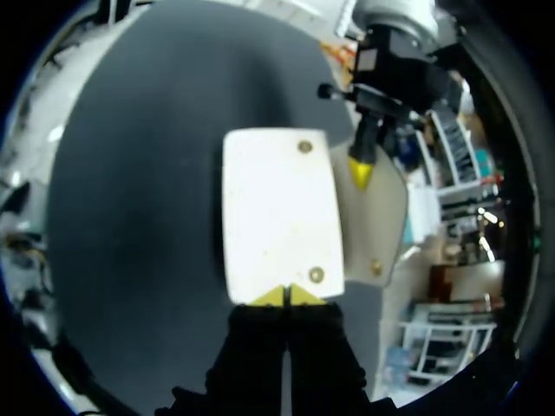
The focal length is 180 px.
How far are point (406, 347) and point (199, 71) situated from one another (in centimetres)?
444.5

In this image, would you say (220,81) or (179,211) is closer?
(179,211)

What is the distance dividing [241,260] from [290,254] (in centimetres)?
4.9

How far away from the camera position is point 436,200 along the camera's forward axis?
115.2 cm

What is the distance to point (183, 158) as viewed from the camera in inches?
8.12

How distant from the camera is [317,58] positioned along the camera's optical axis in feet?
1.568

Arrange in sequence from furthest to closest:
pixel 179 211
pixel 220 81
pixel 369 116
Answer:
pixel 220 81
pixel 179 211
pixel 369 116

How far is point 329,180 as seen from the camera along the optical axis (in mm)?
202

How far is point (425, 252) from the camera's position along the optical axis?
310.3cm

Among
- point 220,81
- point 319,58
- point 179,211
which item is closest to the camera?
point 179,211

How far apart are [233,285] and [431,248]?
4.113 meters

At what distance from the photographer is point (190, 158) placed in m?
0.212

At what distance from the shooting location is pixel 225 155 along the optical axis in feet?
0.614

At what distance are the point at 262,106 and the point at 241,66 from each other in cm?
11.9

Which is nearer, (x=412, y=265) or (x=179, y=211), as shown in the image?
(x=179, y=211)

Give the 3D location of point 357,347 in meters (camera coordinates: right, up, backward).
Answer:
(0.186, -0.341, -0.361)

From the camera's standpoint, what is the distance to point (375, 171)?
0.186 m

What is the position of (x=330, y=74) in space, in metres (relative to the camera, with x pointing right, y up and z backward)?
(0.160, 0.501, -0.500)

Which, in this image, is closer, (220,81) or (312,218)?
(312,218)

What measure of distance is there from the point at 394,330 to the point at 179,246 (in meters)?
3.473

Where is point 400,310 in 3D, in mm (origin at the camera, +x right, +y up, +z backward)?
(2012, -1680, -2472)

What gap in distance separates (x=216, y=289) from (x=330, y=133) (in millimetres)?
405

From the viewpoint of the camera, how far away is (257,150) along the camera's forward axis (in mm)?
193
